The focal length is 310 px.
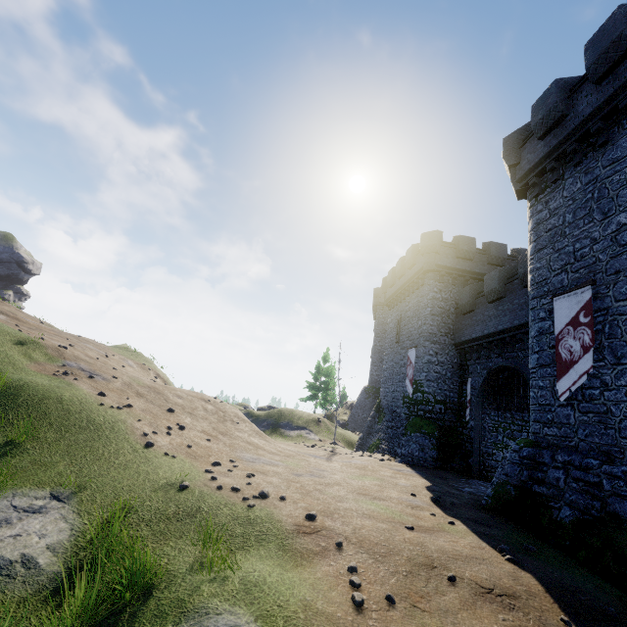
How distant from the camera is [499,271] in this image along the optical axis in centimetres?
1881

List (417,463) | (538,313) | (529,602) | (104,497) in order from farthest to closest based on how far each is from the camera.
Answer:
(417,463) → (538,313) → (104,497) → (529,602)

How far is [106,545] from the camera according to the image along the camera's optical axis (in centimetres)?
590

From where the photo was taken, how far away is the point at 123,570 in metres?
5.26

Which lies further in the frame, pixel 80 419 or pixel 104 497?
pixel 80 419

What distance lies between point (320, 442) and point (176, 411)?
1589 cm

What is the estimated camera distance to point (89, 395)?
12.3 metres

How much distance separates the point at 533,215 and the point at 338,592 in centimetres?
1589

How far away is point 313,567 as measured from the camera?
6137 mm

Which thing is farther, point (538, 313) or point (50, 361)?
point (50, 361)

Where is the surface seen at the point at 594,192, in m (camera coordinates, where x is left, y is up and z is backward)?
(-10.06, 4.34, -11.23)

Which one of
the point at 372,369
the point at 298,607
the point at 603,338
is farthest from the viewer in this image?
the point at 372,369

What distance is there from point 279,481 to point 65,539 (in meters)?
5.88

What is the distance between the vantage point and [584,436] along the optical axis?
32.5 ft

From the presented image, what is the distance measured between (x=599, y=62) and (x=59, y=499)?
68.2ft

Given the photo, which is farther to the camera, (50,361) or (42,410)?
(50,361)

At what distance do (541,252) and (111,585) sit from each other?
668 inches

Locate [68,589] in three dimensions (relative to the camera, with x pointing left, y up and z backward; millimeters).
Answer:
(3728, -4189, -4762)

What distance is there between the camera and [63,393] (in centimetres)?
1141

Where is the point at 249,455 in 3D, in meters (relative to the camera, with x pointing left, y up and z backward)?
(2.77, -6.12, -13.55)

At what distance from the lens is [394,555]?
6.64 metres

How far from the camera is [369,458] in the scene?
21.0 metres

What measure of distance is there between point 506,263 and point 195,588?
27.7 metres
